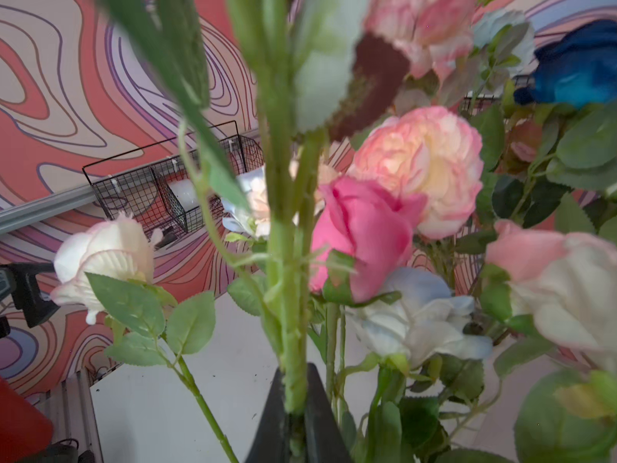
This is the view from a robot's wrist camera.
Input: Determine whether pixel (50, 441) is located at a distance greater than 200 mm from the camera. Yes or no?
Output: yes
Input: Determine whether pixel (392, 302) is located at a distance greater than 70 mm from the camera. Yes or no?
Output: yes
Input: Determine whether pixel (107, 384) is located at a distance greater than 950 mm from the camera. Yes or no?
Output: no
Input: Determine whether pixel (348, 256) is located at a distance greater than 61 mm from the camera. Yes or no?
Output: yes
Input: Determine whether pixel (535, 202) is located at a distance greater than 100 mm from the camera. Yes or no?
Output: yes
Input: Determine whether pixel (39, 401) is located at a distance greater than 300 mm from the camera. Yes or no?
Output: yes
